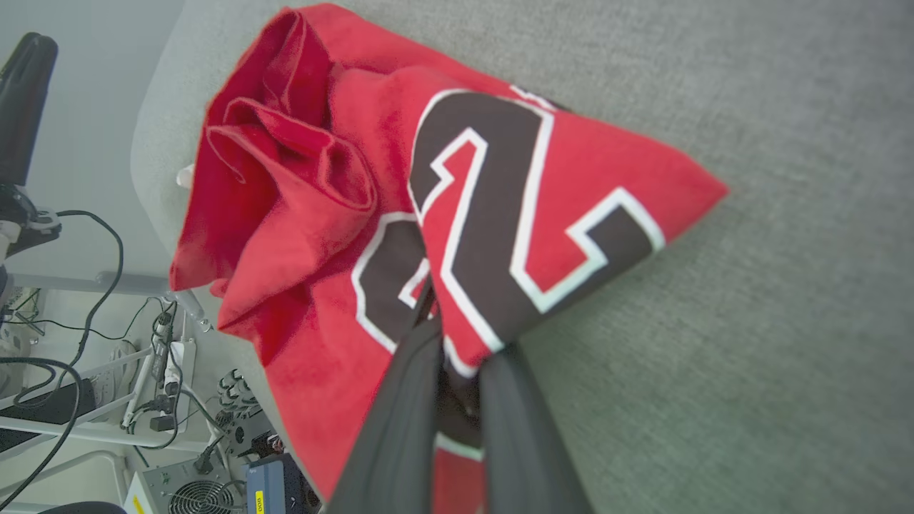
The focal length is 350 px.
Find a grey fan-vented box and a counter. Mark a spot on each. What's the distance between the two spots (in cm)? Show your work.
Grey fan-vented box: at (192, 493), depth ≈ 70.0 cm
Counter: at (749, 321), depth ≈ 8.9 cm
Difference across the image ≈ 79.6 cm
Depth difference = 70.0 - 8.9 = 61.1 cm
Total distance = √(difference across the image² + depth difference²) = √(79.6² + 61.1²) = 100.3 cm
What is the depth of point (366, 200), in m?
0.137
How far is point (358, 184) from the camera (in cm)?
13.9
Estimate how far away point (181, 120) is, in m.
0.308
